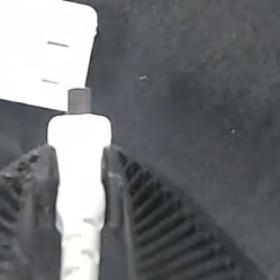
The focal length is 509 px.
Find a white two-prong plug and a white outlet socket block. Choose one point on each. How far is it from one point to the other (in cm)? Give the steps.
White two-prong plug: at (80, 191), depth ≈ 12.6 cm
White outlet socket block: at (4, 45), depth ≈ 14.4 cm
Gap across the image ≈ 4.4 cm
Depth gap = 14.4 - 12.6 = 1.8 cm
Distance = sqrt(gap across the image^2 + depth gap^2) = sqrt(4.4^2 + 1.8^2) = 4.8 cm
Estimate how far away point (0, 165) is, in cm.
18.1
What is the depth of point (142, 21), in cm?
16.0
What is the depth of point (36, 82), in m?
0.148
